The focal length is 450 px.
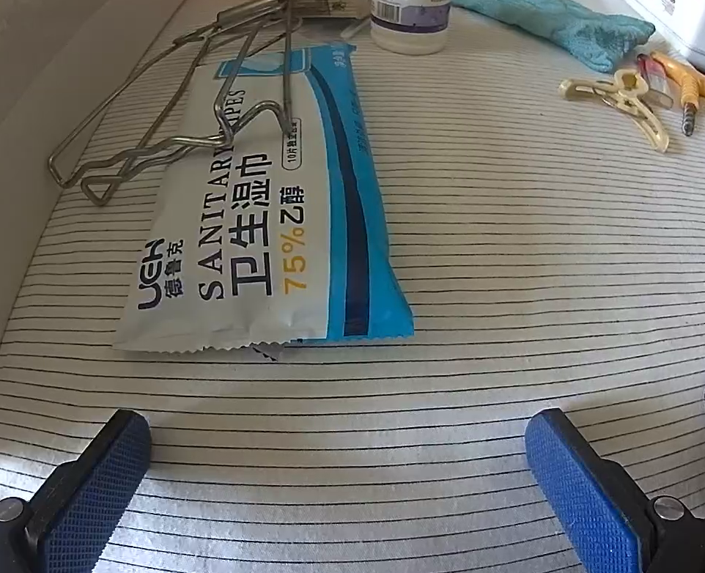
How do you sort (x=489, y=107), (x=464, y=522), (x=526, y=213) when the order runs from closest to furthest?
1. (x=464, y=522)
2. (x=526, y=213)
3. (x=489, y=107)

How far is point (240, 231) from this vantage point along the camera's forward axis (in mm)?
125

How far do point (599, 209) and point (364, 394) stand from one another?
0.421 ft

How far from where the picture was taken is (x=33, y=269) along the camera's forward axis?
0.474 ft

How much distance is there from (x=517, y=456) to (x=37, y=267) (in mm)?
180

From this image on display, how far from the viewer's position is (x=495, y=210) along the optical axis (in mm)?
166

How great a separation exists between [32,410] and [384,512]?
110 mm

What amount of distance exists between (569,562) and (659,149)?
0.705 ft

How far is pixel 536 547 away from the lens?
9.6 centimetres

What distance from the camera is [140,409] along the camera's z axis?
11.6 centimetres

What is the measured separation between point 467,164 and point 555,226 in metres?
0.045

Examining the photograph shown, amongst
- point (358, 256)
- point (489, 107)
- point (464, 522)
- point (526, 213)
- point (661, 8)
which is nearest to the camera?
point (464, 522)

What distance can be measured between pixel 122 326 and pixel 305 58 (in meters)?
0.148

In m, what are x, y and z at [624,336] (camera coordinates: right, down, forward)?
(0.093, 0.017, 0.134)

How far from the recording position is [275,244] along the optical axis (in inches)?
4.87

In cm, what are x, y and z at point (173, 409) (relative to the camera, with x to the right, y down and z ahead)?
(-5.0, 3.5, 11.7)

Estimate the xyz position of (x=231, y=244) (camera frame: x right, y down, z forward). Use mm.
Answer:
(-34, -12, 123)

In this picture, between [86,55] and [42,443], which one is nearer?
[42,443]

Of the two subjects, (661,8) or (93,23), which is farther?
(661,8)

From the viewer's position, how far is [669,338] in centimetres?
13.3

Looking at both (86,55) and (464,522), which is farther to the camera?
(86,55)

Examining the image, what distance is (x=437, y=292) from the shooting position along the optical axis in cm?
14.3

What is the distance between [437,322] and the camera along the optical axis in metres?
0.137
